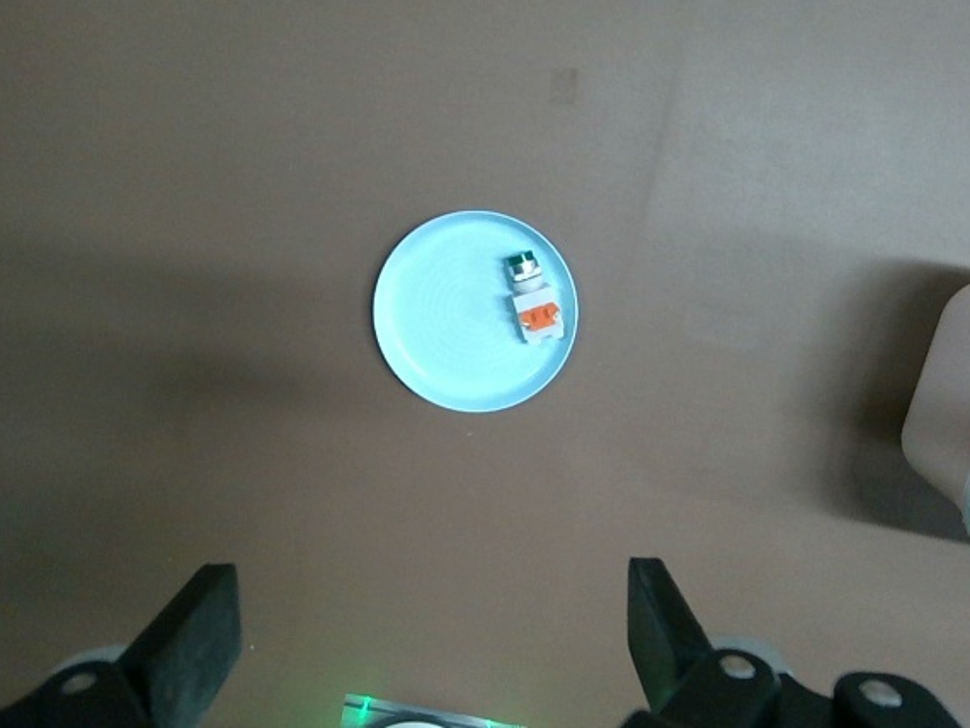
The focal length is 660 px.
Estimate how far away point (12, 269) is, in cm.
61.5
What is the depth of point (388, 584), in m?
0.666
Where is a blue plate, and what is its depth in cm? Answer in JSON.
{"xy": [451, 344], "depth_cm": 61.2}
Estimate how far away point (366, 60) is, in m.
0.570
